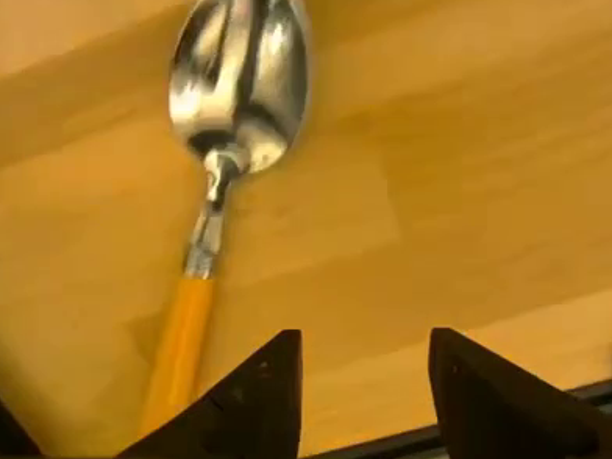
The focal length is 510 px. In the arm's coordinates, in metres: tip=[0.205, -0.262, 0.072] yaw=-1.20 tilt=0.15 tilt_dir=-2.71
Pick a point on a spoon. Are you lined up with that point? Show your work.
Spoon: pixel (241, 60)
Where the gripper would land: (343, 207)
Offset right in the image ≈ -0.032 m
Offset up in the image ≈ 0.050 m
Image right, in the arm's axes = (cos(yaw), sin(yaw)) = (cos(-1.20), sin(-1.20)) = (0.362, -0.932)
Image up, in the arm's axes = (-sin(yaw), cos(yaw)) = (0.932, 0.362)
Move = offset right × image right + offset up × image up = -0.032 × (0.362, -0.932) + 0.050 × (0.932, 0.362) = (0.035, 0.048) m
New position = tip + move = (0.205, -0.262) + (0.035, 0.048) = (0.240, -0.214) m
Length of the move = √(0.035² + 0.048²) = 0.059 m
Lined up (within 0.02 m)? 0.059 ≥ 0.02, so no
